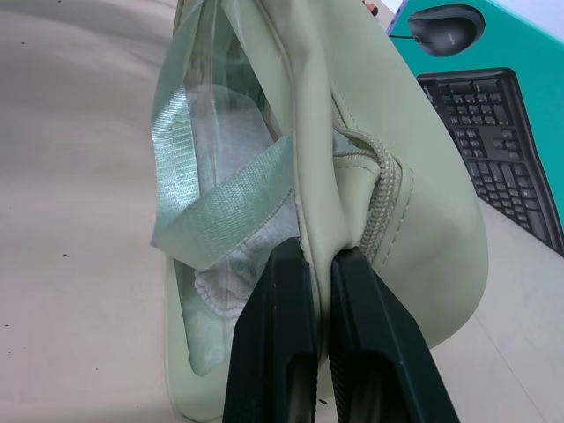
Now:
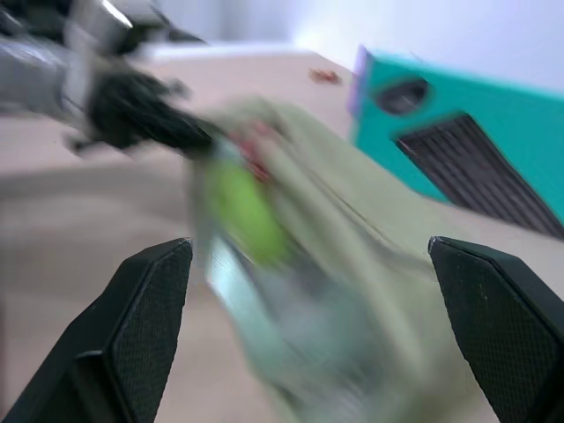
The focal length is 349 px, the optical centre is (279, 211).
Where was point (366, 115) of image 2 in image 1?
[397, 46]
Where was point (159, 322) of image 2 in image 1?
on the gripper
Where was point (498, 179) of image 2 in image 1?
[517, 166]
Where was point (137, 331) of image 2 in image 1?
on the gripper
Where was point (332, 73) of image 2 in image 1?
[375, 8]
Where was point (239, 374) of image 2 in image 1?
[147, 282]
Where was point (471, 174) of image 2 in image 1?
[490, 151]
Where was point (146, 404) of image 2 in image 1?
on the gripper
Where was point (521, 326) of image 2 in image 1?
on the gripper
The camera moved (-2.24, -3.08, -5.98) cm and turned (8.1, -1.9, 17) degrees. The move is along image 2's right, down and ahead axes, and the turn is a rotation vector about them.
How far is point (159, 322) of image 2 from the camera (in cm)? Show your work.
Same point in image 1: it moves with the camera, so can't triangulate
Depth by eye ≈ 7.5 cm
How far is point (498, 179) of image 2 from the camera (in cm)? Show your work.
Same point in image 1: (517, 166)
Lens distortion: small
With the camera's turn undone = (517, 166) rotated by (-8.1, 1.9, -17) degrees = (512, 145)
Parallax in y = 145 − 179 = -34 px
Pixels from centre = 145 − 211 = -66 px
Depth = (focal length × move down − pixels from centre × move ahead) ÷ parallax = (349 × (-3.08) − (-66) × (-5.98)) ÷ (-34) = (-1074.92 − 394.68) ÷ (-34) = -1469.6 ÷ (-34) = 43.2 cm
